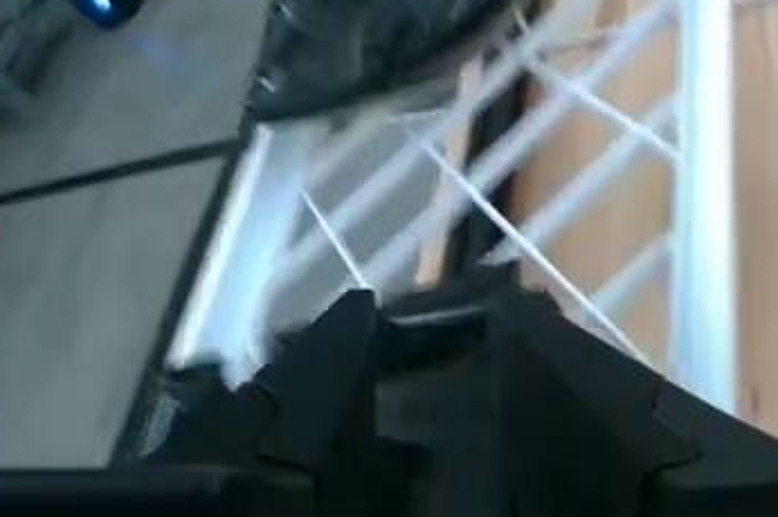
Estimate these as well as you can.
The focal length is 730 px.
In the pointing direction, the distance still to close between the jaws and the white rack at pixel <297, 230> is 0.106 m.
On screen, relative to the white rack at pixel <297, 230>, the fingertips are lower.
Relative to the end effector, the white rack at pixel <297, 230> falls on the left.
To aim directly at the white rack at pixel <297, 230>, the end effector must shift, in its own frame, down.
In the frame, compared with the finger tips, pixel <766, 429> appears lower.
